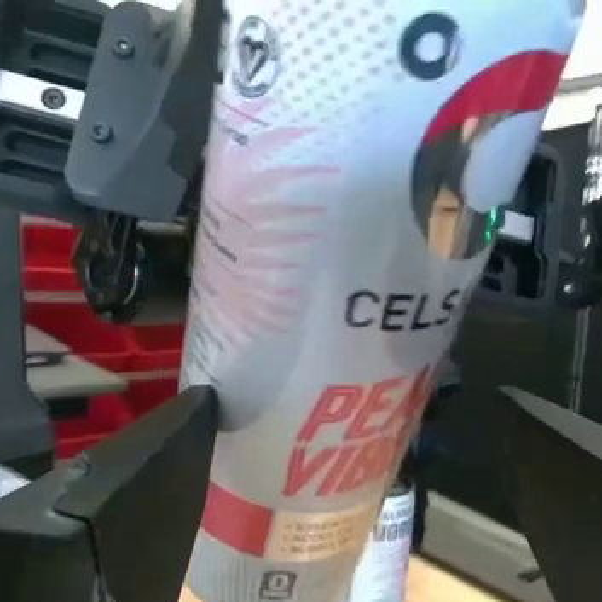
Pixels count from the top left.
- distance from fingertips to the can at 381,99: 0.06 m
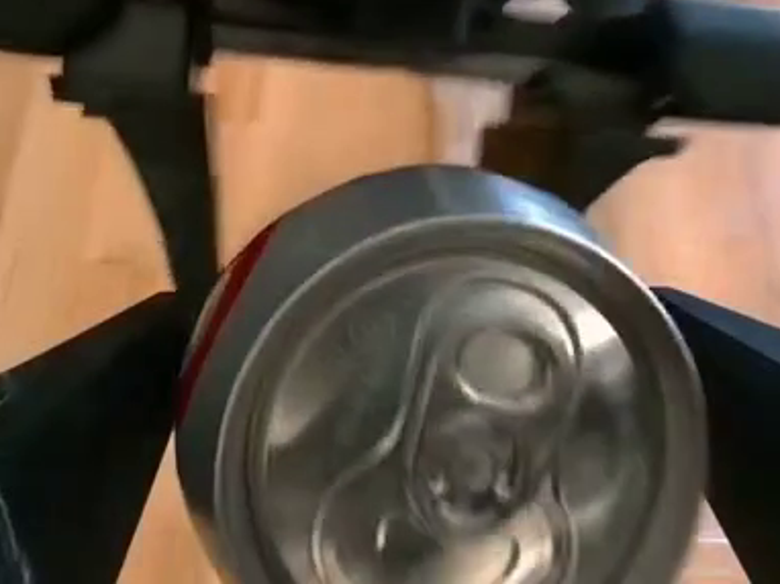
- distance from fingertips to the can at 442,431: 0.03 m
